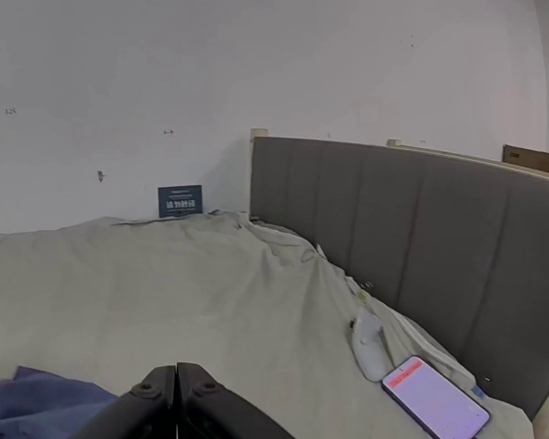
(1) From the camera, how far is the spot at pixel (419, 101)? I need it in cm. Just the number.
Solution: 171.4
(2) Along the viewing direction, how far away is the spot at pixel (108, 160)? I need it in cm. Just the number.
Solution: 105.4
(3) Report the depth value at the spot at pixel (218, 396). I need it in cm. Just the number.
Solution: 7.8
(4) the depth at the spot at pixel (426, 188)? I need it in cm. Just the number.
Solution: 50.1
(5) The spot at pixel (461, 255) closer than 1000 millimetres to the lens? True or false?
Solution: True
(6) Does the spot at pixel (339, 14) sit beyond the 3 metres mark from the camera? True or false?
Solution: False
